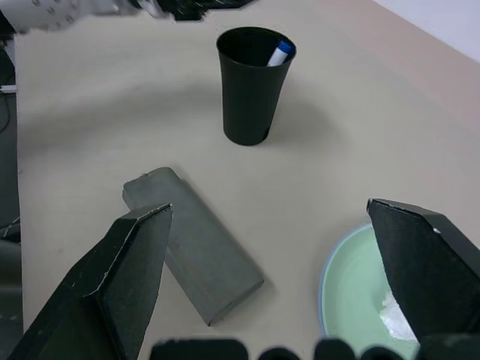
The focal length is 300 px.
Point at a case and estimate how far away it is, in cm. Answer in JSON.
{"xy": [190, 255], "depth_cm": 25.2}
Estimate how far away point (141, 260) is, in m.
0.077
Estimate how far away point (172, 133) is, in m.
0.368
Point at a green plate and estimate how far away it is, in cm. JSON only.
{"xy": [349, 289], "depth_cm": 25.7}
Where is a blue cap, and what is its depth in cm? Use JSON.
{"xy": [283, 47], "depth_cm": 30.9}
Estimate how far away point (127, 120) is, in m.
0.375
